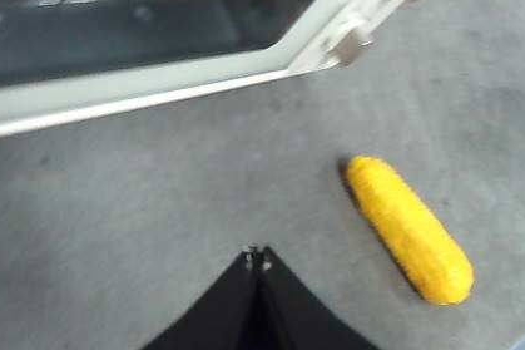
the corn lateral offset from jaws (meters; count right as positive):
0.11
